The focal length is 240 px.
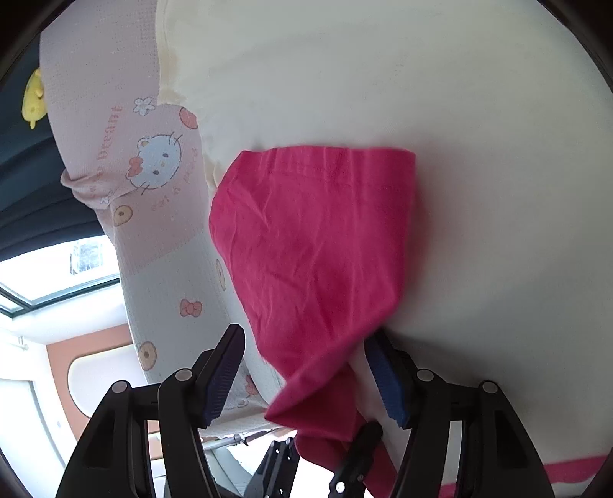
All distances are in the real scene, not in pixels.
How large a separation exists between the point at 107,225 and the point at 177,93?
399mm

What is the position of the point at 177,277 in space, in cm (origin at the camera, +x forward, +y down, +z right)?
(45.8, 3.4, -28.2)

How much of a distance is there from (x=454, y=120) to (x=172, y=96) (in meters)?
0.457

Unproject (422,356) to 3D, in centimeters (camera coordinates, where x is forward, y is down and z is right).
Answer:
(9.1, 4.3, 5.2)

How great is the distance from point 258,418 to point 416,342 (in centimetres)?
42.2

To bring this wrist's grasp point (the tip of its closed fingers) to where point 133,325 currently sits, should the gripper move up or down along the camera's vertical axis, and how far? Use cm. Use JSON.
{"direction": "down", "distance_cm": 9.6}

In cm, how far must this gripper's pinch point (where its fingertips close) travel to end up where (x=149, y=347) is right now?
42.9

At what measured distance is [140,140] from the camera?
0.372 meters

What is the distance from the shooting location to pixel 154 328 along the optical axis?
39.9 centimetres

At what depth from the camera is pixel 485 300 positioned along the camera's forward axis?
6.2 cm

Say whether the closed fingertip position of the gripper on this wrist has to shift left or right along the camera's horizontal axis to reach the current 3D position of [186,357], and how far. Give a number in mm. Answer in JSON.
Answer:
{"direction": "left", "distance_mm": 246}

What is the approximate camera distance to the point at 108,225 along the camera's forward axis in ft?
1.478

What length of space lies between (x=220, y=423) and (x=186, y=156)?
56.7 centimetres

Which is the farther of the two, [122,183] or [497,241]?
[122,183]

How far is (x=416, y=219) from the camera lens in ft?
0.262

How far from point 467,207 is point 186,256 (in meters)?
0.527

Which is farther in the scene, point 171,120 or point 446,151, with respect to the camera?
point 171,120

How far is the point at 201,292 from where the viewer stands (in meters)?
0.464

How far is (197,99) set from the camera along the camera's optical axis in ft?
0.880

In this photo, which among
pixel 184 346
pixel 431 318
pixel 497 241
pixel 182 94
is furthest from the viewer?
pixel 184 346

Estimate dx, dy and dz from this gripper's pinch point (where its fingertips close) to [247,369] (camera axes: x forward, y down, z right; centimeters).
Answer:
(30.0, 18.2, -12.1)

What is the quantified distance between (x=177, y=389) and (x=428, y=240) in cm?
10.1

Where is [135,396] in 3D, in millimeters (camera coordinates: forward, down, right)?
(55, 47, -59)

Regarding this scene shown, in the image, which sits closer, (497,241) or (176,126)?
(497,241)

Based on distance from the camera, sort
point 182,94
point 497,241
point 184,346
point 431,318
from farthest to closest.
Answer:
1. point 184,346
2. point 182,94
3. point 431,318
4. point 497,241

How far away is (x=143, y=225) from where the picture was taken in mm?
451

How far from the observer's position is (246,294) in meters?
0.170
